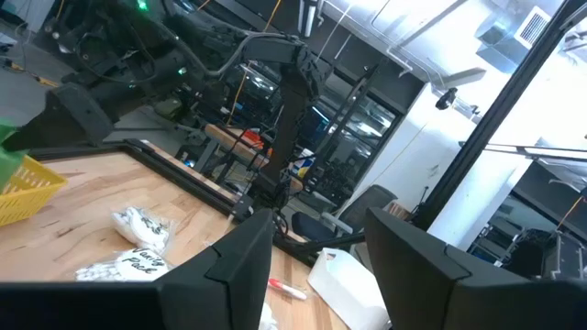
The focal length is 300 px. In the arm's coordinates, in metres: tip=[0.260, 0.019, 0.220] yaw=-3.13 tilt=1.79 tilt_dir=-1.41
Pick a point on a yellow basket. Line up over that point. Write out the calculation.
Yellow basket: at (19, 202)
Going straight down, the gripper lands: below the image
Error right in the image ~ -0.240 m
Error up in the image ~ 0.207 m
Image right, in the arm's axes = (cos(yaw), sin(yaw)) = (cos(-3.13), sin(-3.13)) = (-1.000, -0.012)
Image up, in the arm's axes = (-sin(yaw), cos(yaw)) = (0.012, -1.000)
Move = error right * image right + error up * image up = -0.240 * (-1.000, -0.012) + 0.207 * (0.012, -1.000) = (0.242, -0.204) m
Goal = tip + move = (0.260, 0.019) + (0.242, -0.204) = (0.502, -0.185) m
Distance to move = sqrt(0.242**2 + (-0.204)**2) = 0.317 m
Lined up already (within 0.02 m)? 0.317 >= 0.02, so no
